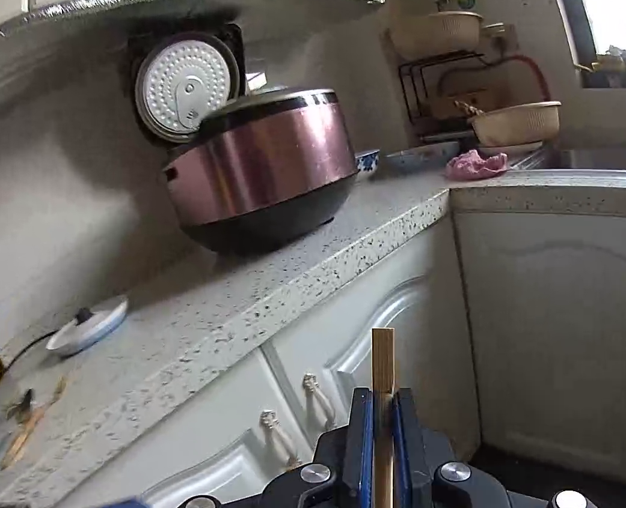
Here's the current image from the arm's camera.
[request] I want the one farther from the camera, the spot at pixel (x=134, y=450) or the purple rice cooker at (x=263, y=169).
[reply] the purple rice cooker at (x=263, y=169)
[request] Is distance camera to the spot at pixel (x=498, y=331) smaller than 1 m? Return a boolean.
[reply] true
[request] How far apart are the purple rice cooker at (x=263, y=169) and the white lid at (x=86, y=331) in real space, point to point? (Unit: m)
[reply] 0.330 m
